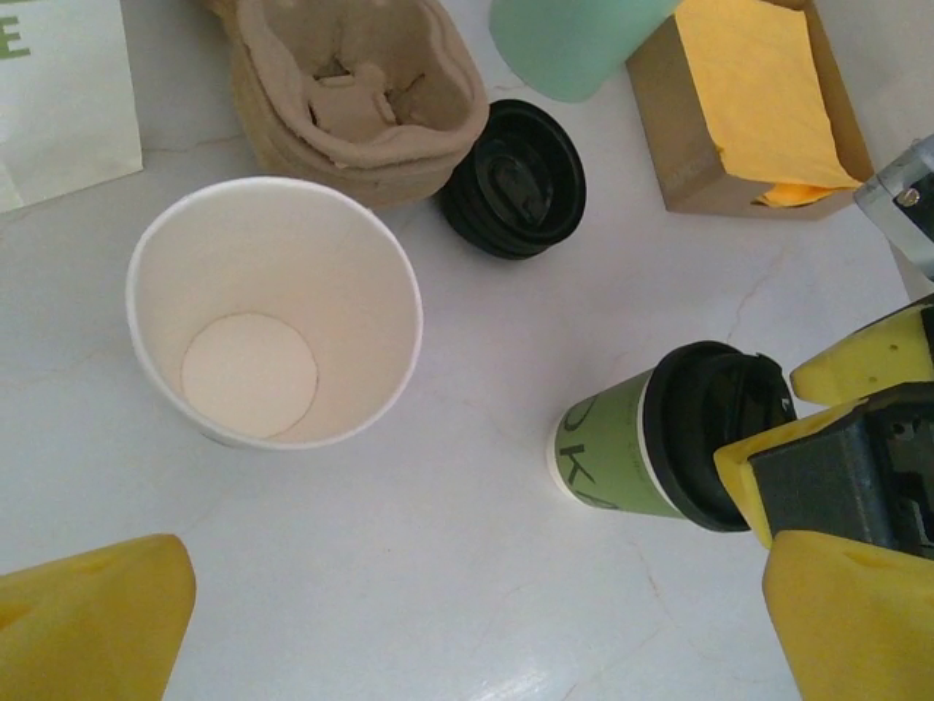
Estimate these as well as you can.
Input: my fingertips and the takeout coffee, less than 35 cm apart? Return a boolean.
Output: true
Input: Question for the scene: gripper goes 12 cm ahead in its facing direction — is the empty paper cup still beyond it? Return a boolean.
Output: true
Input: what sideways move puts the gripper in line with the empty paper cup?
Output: 9.7 cm to the left
